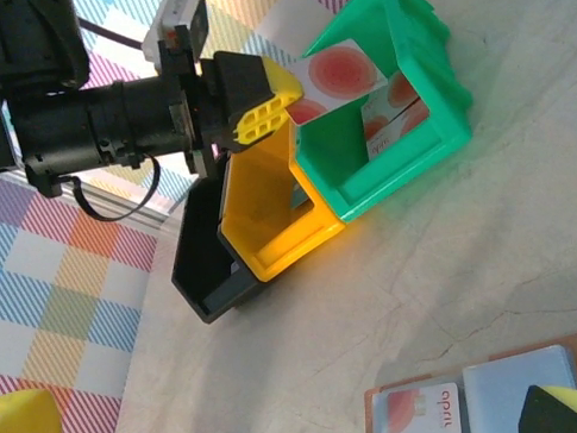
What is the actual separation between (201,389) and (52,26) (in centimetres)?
41.6

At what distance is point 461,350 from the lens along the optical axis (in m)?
0.281

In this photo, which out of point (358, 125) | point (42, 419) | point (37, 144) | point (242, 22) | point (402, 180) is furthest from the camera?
point (242, 22)

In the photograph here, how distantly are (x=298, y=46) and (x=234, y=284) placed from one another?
14.47 inches

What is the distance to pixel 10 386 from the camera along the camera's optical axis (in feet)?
2.430

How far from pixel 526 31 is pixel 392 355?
249 millimetres

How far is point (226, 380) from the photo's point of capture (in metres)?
0.508

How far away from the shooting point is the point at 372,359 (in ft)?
1.106

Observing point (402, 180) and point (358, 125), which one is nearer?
point (402, 180)

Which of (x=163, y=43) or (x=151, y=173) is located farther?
(x=151, y=173)

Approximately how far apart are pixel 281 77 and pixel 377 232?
146 millimetres

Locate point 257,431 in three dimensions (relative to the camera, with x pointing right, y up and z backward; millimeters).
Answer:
(-29, -198, -422)

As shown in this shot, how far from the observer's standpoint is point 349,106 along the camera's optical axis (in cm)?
45.9

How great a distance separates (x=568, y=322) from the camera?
0.236m

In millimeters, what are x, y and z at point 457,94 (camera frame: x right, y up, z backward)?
(124, 89, -346)

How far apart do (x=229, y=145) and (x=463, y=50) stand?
209mm

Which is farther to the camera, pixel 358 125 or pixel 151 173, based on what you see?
pixel 151 173

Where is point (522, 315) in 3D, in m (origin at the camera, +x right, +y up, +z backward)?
(0.130, -0.055, -0.257)

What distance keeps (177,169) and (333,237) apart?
0.545 m

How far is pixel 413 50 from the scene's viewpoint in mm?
316

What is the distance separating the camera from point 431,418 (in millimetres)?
266

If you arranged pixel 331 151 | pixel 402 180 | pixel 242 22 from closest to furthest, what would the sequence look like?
pixel 402 180 < pixel 331 151 < pixel 242 22

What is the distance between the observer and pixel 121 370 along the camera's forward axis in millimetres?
858
